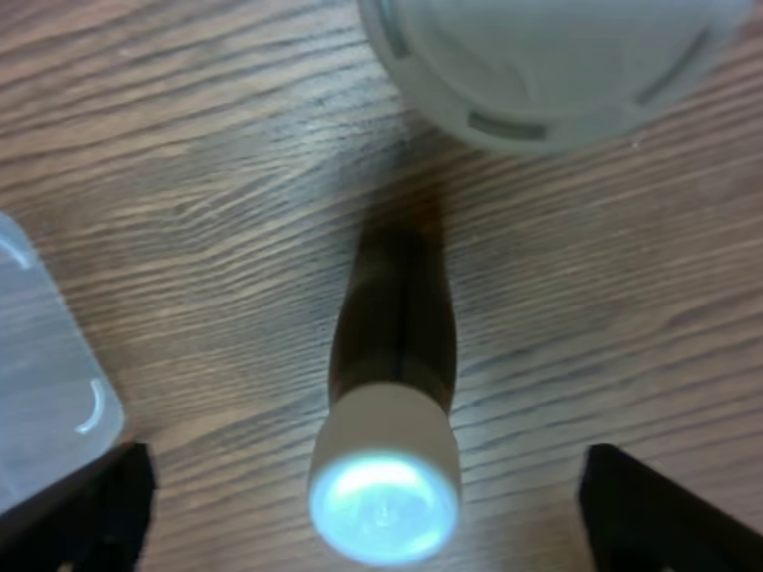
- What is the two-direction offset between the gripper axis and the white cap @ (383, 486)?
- Right 5 mm / down 1 mm
